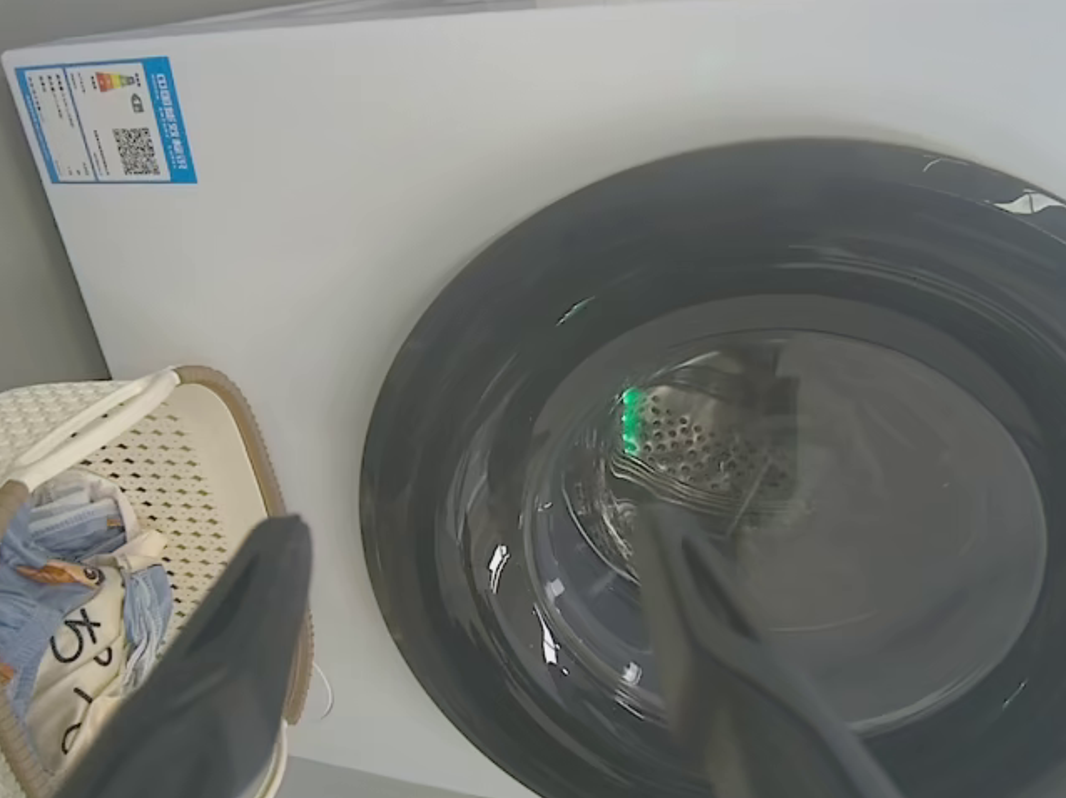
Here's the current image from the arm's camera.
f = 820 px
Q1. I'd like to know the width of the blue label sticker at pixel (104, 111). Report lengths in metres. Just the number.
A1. 0.063

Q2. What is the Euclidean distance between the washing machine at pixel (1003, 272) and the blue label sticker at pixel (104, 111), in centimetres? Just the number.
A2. 44.3

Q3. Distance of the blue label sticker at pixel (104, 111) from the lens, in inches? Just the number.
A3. 17.1

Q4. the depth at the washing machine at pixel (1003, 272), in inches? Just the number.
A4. 13.5

